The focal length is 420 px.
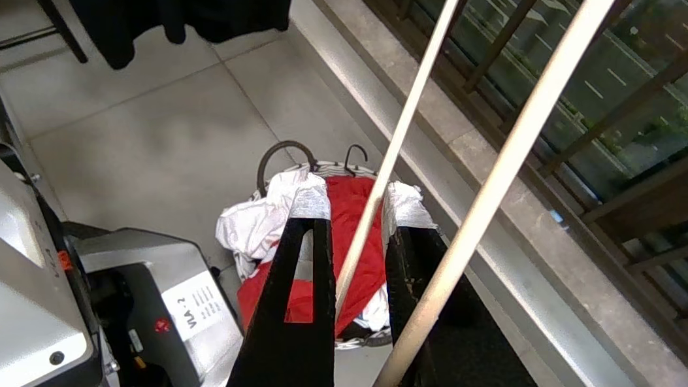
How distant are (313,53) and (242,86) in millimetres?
254

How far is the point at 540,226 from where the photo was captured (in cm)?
100.7

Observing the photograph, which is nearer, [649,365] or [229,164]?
[649,365]

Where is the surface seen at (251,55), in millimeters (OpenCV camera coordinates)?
(-306, -459, 1428)

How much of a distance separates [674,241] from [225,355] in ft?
2.936

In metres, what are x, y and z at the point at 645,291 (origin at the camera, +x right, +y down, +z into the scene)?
(0.629, 0.206, 0.911)

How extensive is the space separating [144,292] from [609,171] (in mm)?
977

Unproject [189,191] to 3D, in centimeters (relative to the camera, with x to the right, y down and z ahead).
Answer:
(-43.7, -0.4, 119.0)

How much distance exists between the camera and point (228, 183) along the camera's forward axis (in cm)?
121.9

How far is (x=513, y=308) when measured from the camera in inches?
45.99

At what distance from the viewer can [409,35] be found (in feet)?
3.697

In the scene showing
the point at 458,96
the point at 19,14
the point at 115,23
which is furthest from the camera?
the point at 19,14

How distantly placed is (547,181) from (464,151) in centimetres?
19.7

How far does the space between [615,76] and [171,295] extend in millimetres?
931

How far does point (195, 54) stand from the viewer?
1.400 meters

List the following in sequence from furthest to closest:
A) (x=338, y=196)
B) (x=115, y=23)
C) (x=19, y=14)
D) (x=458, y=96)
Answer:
1. (x=19, y=14)
2. (x=458, y=96)
3. (x=338, y=196)
4. (x=115, y=23)

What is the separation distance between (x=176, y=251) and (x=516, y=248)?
2.632 ft

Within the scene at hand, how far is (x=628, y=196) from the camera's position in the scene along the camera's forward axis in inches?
33.24

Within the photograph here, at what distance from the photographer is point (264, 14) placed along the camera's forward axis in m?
0.770

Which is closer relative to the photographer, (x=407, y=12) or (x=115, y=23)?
(x=115, y=23)

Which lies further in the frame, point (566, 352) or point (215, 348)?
point (566, 352)

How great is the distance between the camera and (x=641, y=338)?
3.025 ft

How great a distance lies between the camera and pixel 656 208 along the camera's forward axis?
827 millimetres
